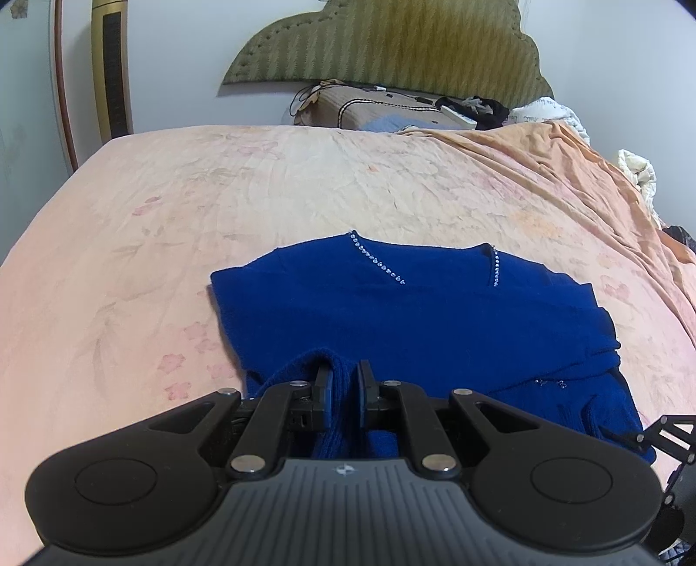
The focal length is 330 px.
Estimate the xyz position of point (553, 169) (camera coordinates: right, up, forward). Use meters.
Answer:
(0.538, 0.311, 0.670)

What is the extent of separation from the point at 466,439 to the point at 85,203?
54.4cm

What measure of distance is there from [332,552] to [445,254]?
38.2 cm

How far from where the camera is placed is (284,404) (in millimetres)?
87

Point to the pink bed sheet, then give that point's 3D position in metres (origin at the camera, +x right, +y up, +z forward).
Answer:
[217, 196], at (-0.175, 0.129, 0.409)

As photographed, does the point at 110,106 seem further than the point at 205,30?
No

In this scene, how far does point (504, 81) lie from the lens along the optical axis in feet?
4.74

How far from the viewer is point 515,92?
151.8 cm

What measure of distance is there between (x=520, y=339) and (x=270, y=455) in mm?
305

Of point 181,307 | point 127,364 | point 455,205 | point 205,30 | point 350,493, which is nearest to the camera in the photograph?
point 350,493

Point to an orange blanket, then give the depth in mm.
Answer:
(565, 173), 663 mm

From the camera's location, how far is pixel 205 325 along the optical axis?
0.27 m

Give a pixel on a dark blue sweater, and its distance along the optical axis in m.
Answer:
[413, 314], 0.301 m

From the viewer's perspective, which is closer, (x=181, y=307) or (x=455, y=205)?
(x=181, y=307)

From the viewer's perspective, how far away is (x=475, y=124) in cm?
104.9

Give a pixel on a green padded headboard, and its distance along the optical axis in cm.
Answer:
(391,39), 113.9 cm

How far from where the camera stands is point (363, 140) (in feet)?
2.07

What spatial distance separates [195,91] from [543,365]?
1451mm

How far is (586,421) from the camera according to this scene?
23.0 cm

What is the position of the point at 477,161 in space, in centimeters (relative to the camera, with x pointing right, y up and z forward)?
(29.9, 29.1, 65.1)

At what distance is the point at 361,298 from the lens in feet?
1.00
